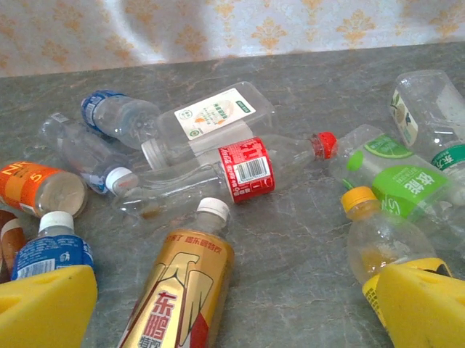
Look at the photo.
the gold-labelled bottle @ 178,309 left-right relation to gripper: left
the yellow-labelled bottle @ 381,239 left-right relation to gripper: right
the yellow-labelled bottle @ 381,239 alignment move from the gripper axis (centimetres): 11.4 to the right, 7.2 down
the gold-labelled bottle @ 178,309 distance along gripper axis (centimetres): 6.6
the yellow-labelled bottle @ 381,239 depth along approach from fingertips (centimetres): 10.7
